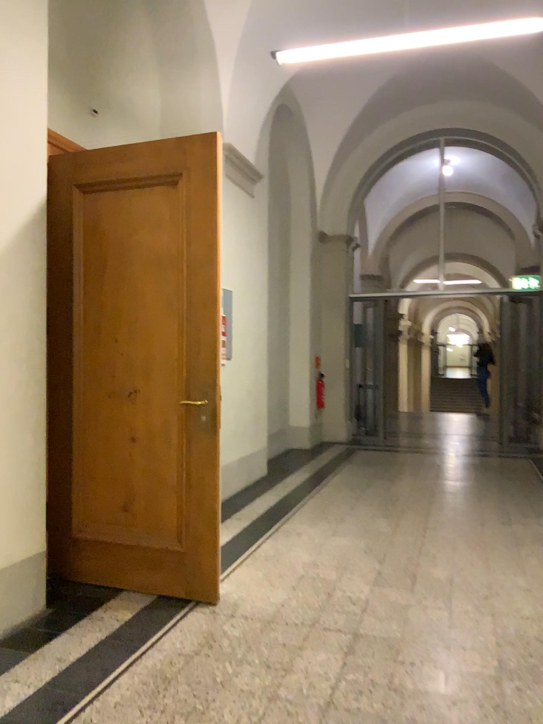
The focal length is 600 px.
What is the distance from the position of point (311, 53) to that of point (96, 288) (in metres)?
1.88

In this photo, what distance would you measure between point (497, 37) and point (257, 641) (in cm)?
324

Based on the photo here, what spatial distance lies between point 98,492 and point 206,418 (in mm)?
786

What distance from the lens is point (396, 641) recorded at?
2.55 meters

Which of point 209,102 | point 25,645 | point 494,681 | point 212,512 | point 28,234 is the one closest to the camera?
point 494,681

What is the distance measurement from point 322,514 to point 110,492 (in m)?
1.85

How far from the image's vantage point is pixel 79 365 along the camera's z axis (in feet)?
10.8

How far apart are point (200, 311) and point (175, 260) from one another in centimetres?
32

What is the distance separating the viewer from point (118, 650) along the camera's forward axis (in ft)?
8.13

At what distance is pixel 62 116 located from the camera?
3.62m

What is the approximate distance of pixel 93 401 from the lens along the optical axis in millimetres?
3281

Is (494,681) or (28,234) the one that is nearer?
(494,681)

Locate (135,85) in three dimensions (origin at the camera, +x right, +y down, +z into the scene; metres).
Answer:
(-0.99, -1.99, 4.44)

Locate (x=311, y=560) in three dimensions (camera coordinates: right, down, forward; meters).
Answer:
(0.24, 1.22, 3.57)

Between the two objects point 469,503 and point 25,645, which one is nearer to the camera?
point 25,645

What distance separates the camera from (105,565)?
10.7 ft

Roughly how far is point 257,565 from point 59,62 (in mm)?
3202

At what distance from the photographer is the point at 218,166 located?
120 inches

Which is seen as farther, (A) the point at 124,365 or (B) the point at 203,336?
(A) the point at 124,365

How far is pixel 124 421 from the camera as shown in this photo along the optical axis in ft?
10.6

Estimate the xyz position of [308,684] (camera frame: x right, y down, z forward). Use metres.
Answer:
(0.14, 1.23, 2.23)

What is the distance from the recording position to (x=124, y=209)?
127 inches

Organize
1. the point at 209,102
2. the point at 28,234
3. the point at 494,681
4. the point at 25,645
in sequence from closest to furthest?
the point at 494,681 → the point at 25,645 → the point at 28,234 → the point at 209,102
